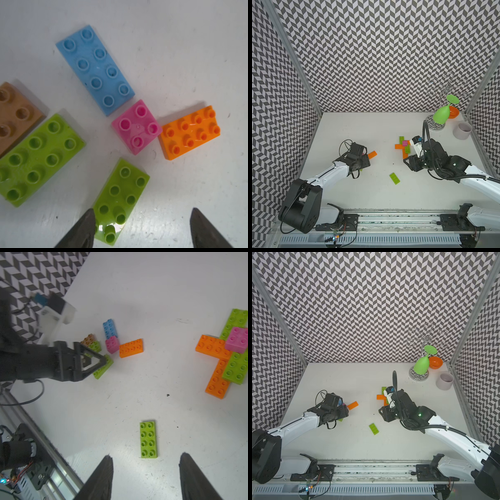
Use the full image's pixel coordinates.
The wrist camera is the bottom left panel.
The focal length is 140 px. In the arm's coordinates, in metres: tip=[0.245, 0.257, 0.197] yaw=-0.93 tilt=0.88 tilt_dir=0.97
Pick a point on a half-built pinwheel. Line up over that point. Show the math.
Half-built pinwheel: pixel (239, 339)
Going straight down, the gripper lands at: (169, 443)
Error right in the picture ≈ 0.130 m
Error up in the picture ≈ 0.155 m
Picture right, in the arm's axes = (cos(yaw), sin(yaw)) = (cos(-0.93), sin(-0.93)) = (0.598, -0.802)
Picture up, in the arm's axes = (-sin(yaw), cos(yaw)) = (0.802, 0.598)
Move = error right × picture right + error up × picture up = 0.130 × (0.598, -0.802) + 0.155 × (0.802, 0.598) = (0.202, -0.012) m
Goal = tip + move = (0.245, 0.257) + (0.202, -0.012) = (0.447, 0.245) m
Length of the move = √(0.202² + (-0.012)²) = 0.202 m
Already lined up (within 0.02 m)? 0.202 ≥ 0.02, so no
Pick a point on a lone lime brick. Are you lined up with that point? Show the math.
Lone lime brick: pixel (148, 439)
Going straight down, the gripper lands at: (169, 443)
Error right in the picture ≈ -0.037 m
Error up in the picture ≈ 0.005 m
Picture right, in the arm's axes = (cos(yaw), sin(yaw)) = (cos(-0.93), sin(-0.93)) = (0.598, -0.802)
Picture up, in the arm's axes = (-sin(yaw), cos(yaw)) = (0.802, 0.598)
Move = error right × picture right + error up × picture up = -0.037 × (0.598, -0.802) + 0.005 × (0.802, 0.598) = (-0.018, 0.033) m
Goal = tip + move = (0.245, 0.257) + (-0.018, 0.033) = (0.227, 0.290) m
Length of the move = √((-0.018)² + 0.033²) = 0.038 m
Lined up (within 0.02 m)? 0.038 ≥ 0.02, so no
